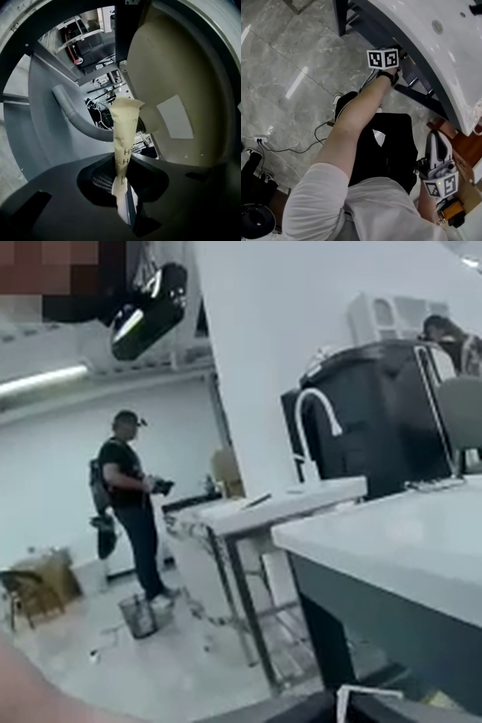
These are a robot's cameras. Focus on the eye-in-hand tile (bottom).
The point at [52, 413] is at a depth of 4.48 meters.
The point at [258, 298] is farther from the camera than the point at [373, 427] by 0.44 meters.
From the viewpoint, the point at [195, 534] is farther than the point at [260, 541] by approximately 0.85 meters.
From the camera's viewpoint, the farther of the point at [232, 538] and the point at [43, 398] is the point at [43, 398].
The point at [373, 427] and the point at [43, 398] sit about 4.34 meters from each other.
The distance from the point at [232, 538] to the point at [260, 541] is 0.09 meters.
